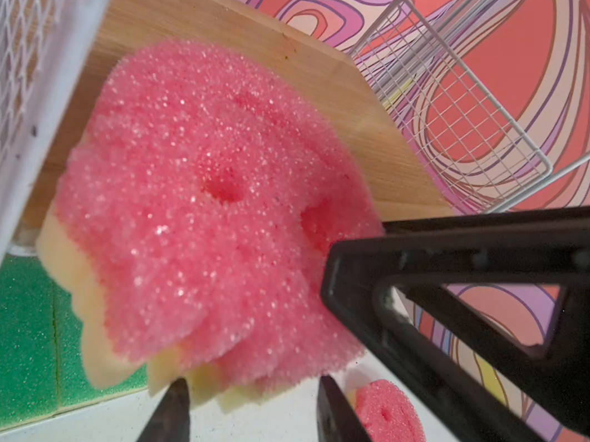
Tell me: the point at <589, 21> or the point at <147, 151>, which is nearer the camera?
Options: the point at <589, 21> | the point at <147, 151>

the point at <147, 151>

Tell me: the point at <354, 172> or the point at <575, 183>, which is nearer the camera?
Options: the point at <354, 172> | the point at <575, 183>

the point at <354, 172>

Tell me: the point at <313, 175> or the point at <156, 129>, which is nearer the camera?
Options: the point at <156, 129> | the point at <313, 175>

the point at <156, 129>

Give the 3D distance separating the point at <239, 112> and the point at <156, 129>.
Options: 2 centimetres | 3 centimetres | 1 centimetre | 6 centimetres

3 centimetres

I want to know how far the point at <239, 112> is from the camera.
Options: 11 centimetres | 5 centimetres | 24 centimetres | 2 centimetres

11 centimetres

